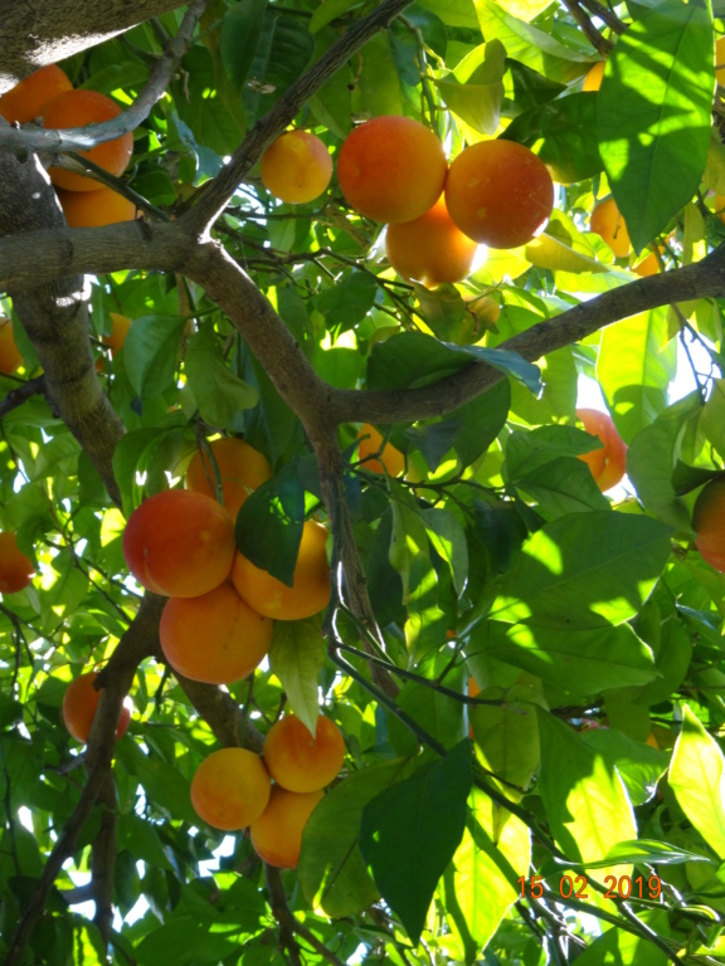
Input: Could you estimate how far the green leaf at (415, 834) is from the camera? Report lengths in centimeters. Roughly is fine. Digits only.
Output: 83
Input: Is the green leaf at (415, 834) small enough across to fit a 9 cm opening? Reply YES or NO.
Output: YES.
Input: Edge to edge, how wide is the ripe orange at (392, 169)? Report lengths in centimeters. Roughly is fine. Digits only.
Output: 7
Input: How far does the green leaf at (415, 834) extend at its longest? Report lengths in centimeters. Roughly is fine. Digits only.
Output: 10
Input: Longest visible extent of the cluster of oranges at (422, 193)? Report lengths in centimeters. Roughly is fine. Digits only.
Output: 20
